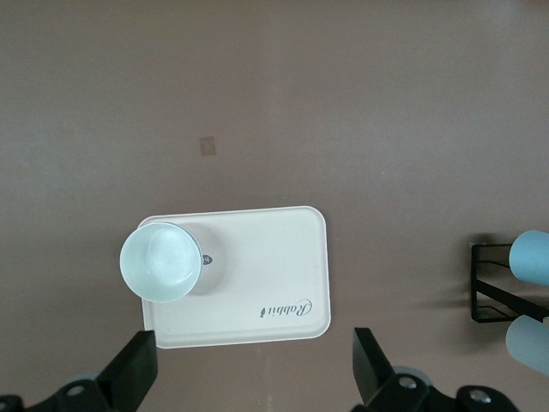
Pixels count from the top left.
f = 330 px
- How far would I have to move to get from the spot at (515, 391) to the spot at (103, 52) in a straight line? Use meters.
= 0.893
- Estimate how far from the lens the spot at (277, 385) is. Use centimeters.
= 56.5
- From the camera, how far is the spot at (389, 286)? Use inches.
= 21.9
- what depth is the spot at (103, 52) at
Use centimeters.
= 52.2
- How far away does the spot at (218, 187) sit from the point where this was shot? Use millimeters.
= 540
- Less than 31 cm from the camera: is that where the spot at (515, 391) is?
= nope
